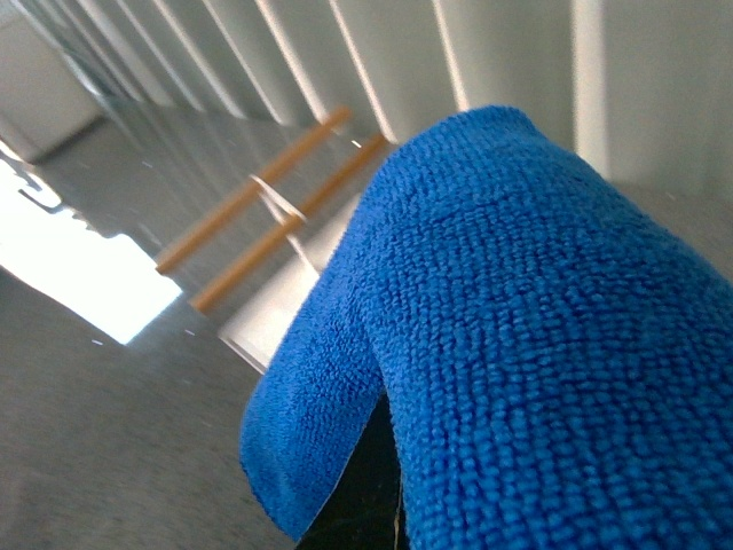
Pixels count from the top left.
Operator: How much farther from the camera is the surface at <619, 77> than the surface at <696, 311>? Round it. Say it as you would aloud.
Robot: thirty-two centimetres
Operator: Judging from the image, how far is the surface at <404, 108> from the surface at <159, 312>? Round it. Say it as you would aloud.
Robot: forty-one centimetres
Operator: What's nearer the camera in this picture, the surface at <269, 187> or the surface at <404, 108>?
Robot: the surface at <269, 187>
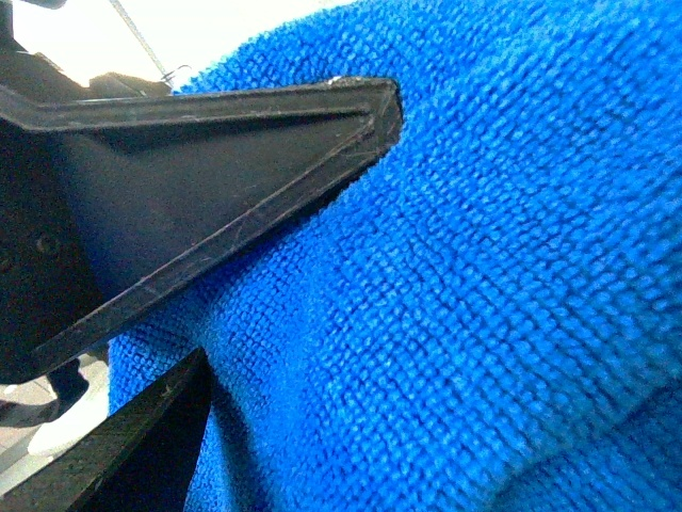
Operator: Judging from the image, how far is the surface at <218, 421> from the surface at <501, 488>? Round it. Say it as you would aloud.
Robot: six centimetres
Operator: What's nearer the camera in this picture, the surface at <218, 421> or the surface at <501, 488>?
Robot: the surface at <501, 488>
